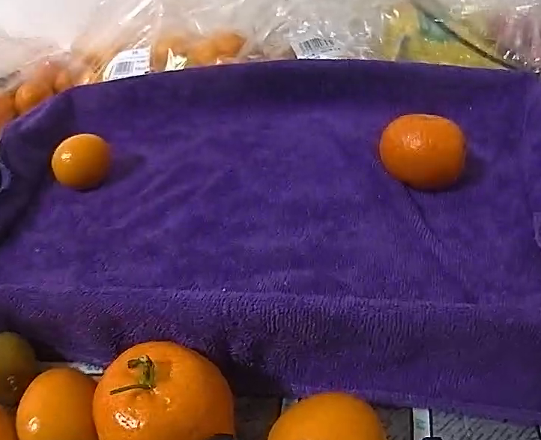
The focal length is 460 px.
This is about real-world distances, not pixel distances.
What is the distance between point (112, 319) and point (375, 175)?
0.14 metres

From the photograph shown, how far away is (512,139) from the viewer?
23.5cm

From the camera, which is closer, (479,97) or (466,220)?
(466,220)

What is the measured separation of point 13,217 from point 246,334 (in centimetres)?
18.4

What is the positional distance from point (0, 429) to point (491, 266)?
7.35 inches

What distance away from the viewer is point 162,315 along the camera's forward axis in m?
0.14

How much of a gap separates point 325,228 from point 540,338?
0.11 metres

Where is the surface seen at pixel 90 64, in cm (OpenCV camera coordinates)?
(-17.3, -15.6, 40.6)

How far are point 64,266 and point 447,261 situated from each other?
6.77 inches

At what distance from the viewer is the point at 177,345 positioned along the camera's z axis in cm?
12.9

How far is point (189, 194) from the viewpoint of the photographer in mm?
237

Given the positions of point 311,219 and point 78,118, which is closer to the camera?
point 311,219

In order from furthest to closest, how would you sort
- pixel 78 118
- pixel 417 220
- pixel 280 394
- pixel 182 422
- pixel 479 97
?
pixel 78 118
pixel 479 97
pixel 417 220
pixel 280 394
pixel 182 422

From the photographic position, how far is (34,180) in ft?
0.87

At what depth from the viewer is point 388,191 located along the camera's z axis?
213mm

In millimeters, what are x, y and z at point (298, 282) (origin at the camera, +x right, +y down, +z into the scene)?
(11, 24, 176)

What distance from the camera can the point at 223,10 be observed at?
14.20 inches

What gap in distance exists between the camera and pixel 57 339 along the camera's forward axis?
0.15 m

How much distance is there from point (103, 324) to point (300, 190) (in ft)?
0.39

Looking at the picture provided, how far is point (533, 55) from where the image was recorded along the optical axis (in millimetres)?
269

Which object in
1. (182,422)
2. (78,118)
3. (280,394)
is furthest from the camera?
(78,118)

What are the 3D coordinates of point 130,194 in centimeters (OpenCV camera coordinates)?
(-7.6, -1.6, 24.7)

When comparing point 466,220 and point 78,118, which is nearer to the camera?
point 466,220
